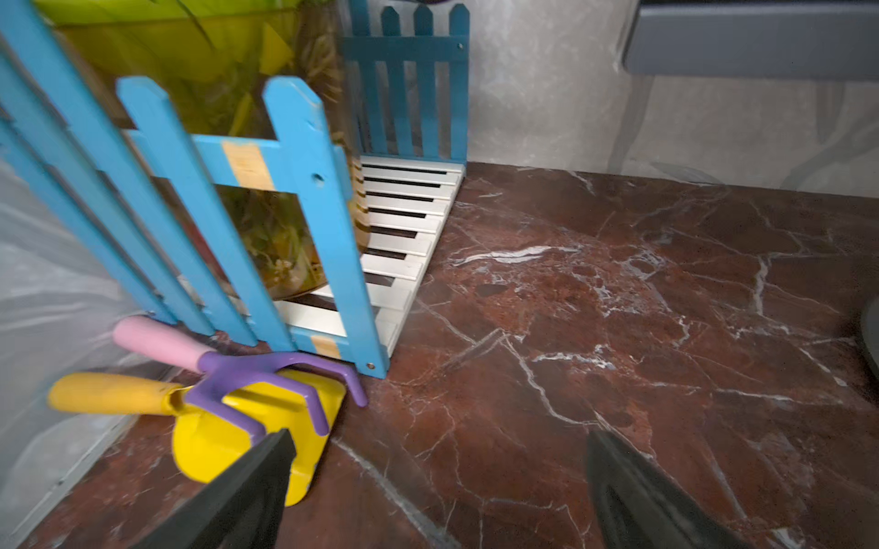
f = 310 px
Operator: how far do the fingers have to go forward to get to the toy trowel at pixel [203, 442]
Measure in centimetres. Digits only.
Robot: 4.8
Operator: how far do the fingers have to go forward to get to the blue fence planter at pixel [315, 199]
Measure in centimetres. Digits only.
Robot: 6.8
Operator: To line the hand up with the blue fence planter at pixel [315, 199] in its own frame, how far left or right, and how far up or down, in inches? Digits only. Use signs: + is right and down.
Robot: [-2.1, -2.2]
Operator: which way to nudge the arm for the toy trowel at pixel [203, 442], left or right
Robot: left
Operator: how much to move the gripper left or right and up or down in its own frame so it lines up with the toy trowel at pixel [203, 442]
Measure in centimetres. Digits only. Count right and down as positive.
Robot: [-12.7, 6.4]
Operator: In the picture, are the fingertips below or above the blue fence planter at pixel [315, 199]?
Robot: below
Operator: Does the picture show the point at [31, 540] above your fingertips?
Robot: no
